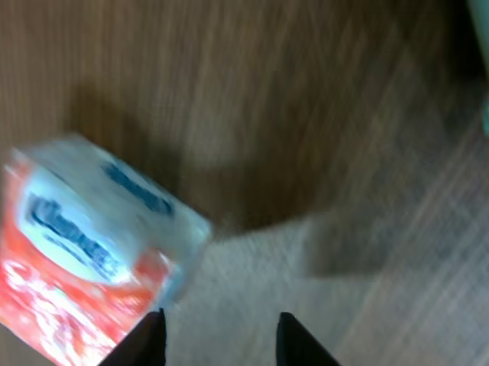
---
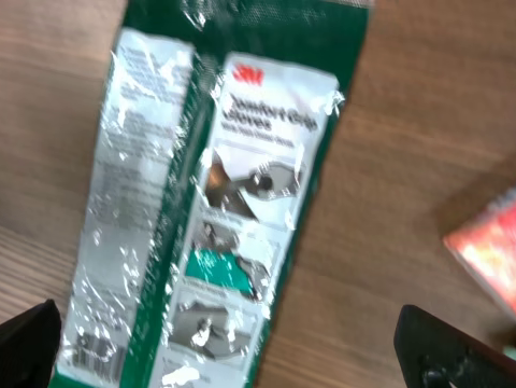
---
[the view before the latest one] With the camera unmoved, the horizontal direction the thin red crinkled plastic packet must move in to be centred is right.
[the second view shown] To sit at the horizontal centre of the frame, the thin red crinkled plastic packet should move left.
